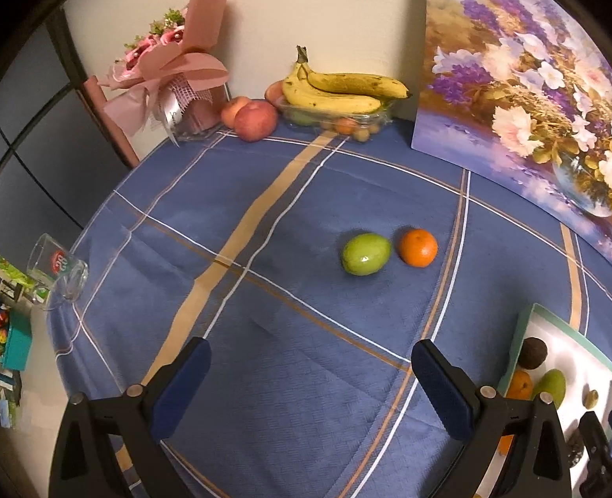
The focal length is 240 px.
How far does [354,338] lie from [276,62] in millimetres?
525

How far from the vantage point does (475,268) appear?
0.214 meters

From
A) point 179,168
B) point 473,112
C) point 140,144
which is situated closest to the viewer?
point 473,112

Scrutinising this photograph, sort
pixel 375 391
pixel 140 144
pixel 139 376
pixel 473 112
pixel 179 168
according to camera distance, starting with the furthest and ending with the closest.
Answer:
pixel 140 144 > pixel 179 168 > pixel 473 112 > pixel 139 376 > pixel 375 391

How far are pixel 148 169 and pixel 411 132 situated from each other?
1.726 ft

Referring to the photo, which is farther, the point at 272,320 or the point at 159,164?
the point at 159,164

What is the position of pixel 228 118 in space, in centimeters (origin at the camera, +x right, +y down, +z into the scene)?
(-14.6, -24.8, 39.2)

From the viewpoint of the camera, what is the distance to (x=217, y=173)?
35.7 cm

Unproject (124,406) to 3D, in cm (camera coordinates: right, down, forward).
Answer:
(-5.9, 4.8, 4.8)

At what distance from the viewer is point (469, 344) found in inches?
7.01

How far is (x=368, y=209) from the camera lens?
272 millimetres

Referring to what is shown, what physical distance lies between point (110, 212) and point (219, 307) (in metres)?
0.371

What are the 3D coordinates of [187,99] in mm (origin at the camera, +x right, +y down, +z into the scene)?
(-198, -255, 314)

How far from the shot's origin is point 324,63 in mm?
359

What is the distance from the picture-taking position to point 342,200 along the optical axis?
284 mm

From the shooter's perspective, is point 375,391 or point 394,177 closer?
point 375,391

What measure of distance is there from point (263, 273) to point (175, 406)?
188mm

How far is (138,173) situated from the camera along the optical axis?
1.406ft

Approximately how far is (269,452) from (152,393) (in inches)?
6.35

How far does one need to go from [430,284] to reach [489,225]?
127 mm

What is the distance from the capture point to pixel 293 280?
23.9 centimetres

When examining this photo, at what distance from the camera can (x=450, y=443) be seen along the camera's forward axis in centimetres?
13.2

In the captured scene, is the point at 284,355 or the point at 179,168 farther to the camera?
the point at 179,168
